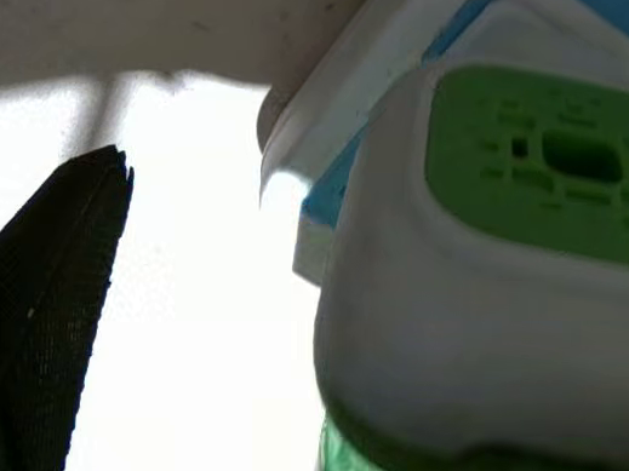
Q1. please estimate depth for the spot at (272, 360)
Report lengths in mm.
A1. 251 mm

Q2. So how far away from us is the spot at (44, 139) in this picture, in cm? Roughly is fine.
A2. 18 cm

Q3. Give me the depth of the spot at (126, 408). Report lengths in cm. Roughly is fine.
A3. 27 cm

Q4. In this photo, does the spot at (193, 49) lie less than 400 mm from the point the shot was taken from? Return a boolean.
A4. true

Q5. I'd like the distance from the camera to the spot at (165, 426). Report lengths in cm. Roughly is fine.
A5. 28 cm

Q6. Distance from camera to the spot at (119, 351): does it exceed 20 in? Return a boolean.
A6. false

